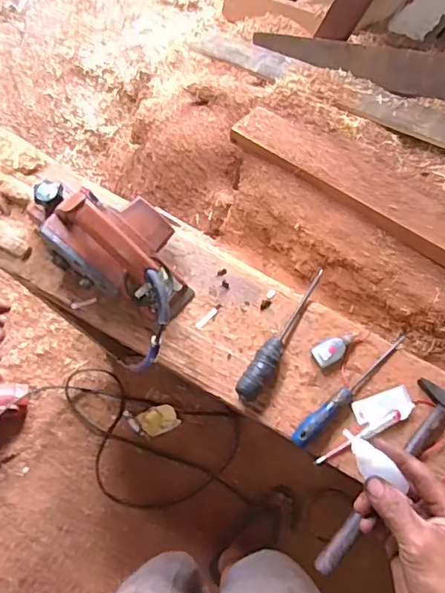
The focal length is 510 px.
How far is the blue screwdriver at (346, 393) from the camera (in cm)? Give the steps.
Opposite edges: (294, 444), (405, 335)
Real size across the line of sight: about 22.2 cm
Size in pixels = sqrt((405 - 294)^2 + (444 - 335)^2) = 156 px
Depth = focal length * real size / size in pixels = 510 * 22.2 / 156 = 72.6 cm
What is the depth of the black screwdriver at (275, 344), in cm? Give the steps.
Opposite edges: (323, 269), (239, 399)
Real size across the line of sight: about 23.2 cm
Size in pixels = sqrt((323 - 239)^2 + (399 - 269)^2) = 155 px
Depth = focal length * real size / size in pixels = 510 * 23.2 / 155 = 76.3 cm
